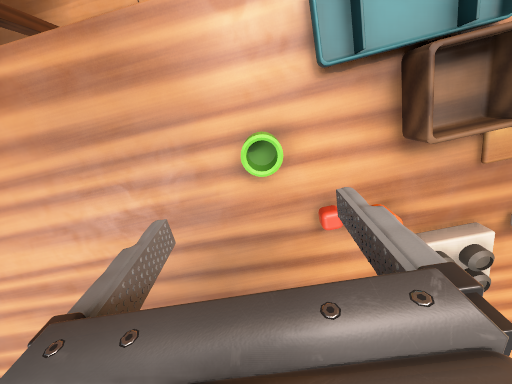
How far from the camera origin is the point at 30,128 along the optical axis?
0.880 ft

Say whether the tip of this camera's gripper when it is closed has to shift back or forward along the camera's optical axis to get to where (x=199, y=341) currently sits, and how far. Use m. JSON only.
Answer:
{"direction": "back", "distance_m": 0.099}

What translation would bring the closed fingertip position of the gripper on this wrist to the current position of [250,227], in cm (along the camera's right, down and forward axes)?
(-0.5, 3.1, 15.8)

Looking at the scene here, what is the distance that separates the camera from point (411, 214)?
0.30 metres

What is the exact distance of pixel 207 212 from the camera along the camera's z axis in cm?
30.3

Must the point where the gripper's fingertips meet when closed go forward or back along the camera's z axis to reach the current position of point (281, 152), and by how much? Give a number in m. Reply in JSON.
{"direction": "forward", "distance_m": 0.091}

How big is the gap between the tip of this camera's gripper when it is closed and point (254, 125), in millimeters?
146

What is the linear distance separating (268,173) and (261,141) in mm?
44

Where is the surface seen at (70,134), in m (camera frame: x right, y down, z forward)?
(-0.219, -0.068, 0.270)

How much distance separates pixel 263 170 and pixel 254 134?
0.133 feet

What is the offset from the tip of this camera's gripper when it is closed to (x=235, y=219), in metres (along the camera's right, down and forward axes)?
(-0.025, 0.020, 0.154)

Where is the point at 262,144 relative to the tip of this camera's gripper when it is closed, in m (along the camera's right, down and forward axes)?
(0.010, -0.073, 0.118)

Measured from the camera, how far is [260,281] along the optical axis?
1.119ft

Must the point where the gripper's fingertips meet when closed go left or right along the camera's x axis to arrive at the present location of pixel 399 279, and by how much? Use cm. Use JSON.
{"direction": "right", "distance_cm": 3.9}

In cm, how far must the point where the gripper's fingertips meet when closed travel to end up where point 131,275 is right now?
7.5

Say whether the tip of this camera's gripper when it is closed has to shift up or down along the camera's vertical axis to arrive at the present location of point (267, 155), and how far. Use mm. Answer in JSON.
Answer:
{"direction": "up", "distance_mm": 60}

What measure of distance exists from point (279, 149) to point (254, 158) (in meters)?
0.04

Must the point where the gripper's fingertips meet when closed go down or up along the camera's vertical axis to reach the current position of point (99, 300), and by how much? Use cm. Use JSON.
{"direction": "down", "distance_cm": 2.7}

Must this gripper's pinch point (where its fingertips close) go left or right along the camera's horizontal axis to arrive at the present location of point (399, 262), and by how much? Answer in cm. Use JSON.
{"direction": "right", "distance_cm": 5.3}

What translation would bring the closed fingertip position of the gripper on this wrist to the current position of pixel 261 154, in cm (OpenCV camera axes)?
(0.9, -6.1, 12.2)
